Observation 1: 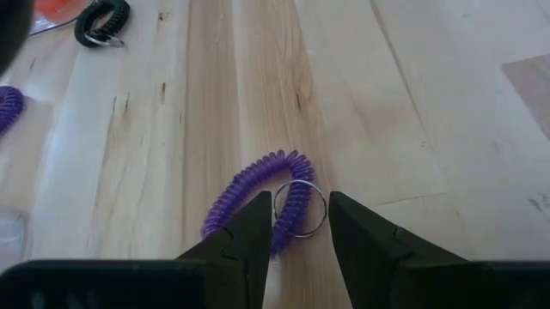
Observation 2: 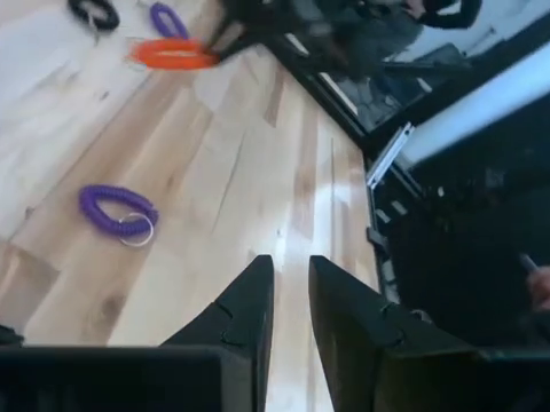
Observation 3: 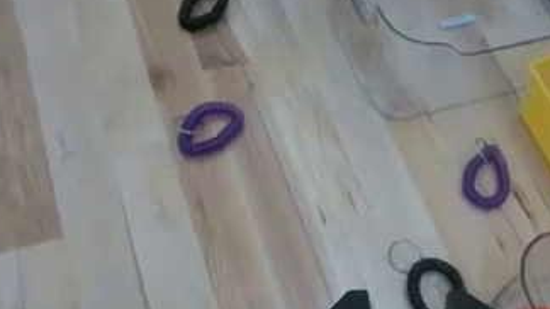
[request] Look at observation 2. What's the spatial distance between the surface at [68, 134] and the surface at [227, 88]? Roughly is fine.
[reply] Around 26 centimetres
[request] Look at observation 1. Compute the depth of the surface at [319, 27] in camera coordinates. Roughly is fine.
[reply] Around 17 centimetres
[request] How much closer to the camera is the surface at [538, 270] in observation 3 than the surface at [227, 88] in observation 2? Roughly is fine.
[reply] 9 centimetres
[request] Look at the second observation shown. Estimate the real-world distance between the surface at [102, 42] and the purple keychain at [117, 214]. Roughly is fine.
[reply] Around 19 centimetres
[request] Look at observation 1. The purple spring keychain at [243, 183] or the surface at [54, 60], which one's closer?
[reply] The purple spring keychain at [243, 183]
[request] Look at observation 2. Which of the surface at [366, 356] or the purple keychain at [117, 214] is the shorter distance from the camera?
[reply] The surface at [366, 356]
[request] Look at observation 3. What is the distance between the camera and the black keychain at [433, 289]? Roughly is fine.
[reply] Around 39 centimetres
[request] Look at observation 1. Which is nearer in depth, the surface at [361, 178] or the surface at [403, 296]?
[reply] The surface at [403, 296]
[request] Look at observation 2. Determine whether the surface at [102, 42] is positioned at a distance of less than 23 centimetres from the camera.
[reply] No
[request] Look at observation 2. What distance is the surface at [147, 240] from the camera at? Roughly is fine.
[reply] Around 27 centimetres
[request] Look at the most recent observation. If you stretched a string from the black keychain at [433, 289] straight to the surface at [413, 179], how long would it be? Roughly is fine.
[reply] Around 9 centimetres
